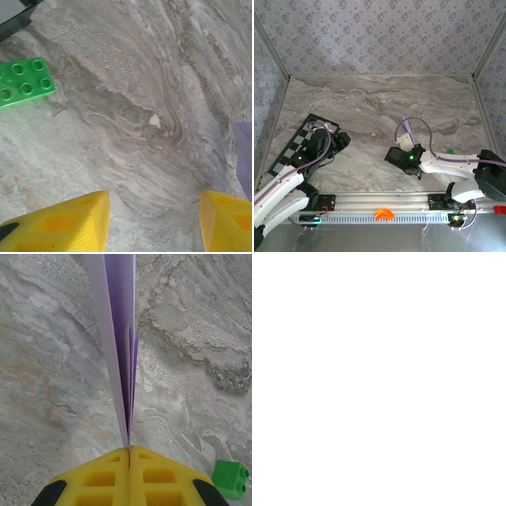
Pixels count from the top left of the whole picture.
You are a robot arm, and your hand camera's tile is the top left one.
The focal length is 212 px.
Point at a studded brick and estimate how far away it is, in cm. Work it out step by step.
Pixel: (17, 82)
Edges: (11, 62), (23, 101)
Apparent span = sqrt((23 - 11)^2 + (101 - 62)^2) = 41 px
True span: about 3.2 cm
Depth = focal length * true span / apparent span = 212 * 3.2 / 41 = 16.5 cm
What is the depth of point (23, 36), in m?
0.193
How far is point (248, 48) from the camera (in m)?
0.547
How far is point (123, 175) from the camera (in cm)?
24.9
